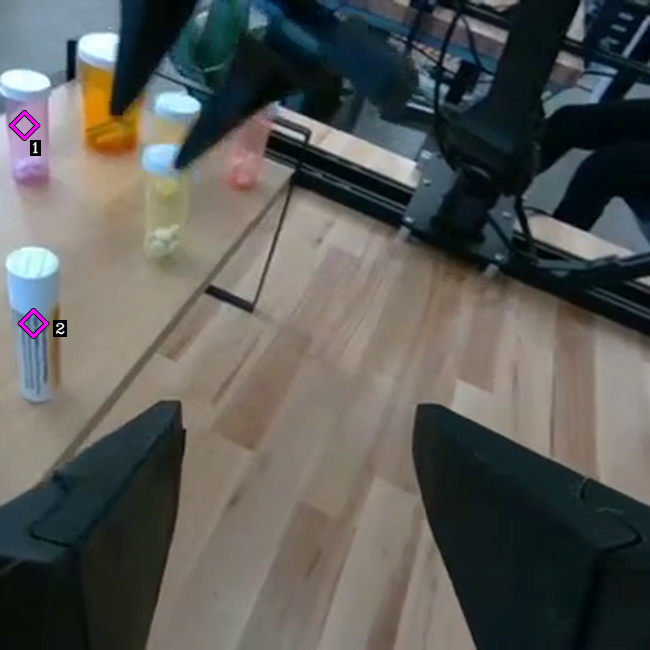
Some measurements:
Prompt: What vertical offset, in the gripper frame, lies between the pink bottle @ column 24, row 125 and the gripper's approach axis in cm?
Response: 5.2 centimetres up relative to the gripper axis.

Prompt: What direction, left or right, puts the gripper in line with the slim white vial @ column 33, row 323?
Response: Left, no doubt.

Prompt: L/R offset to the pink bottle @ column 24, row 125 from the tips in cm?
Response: 14.7 centimetres to the left or so.

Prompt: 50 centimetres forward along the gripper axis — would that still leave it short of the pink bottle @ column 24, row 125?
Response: Nope

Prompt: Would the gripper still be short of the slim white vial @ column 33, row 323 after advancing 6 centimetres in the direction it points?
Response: Yep

